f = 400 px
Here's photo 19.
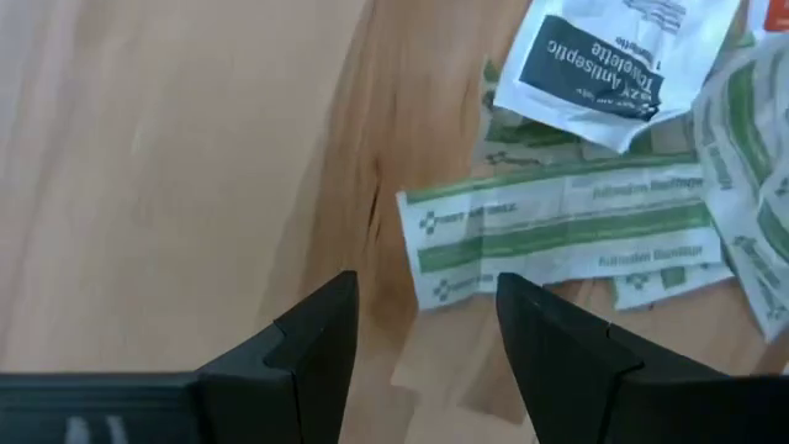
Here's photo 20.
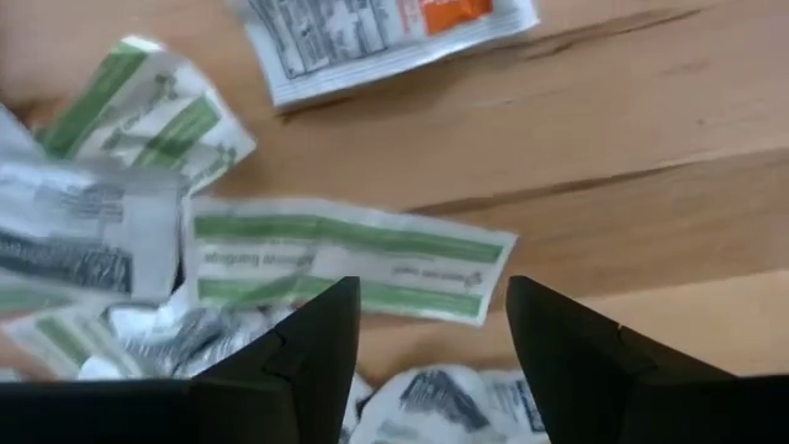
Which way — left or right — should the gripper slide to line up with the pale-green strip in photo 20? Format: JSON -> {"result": "left"}
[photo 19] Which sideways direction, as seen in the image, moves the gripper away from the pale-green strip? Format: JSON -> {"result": "left"}
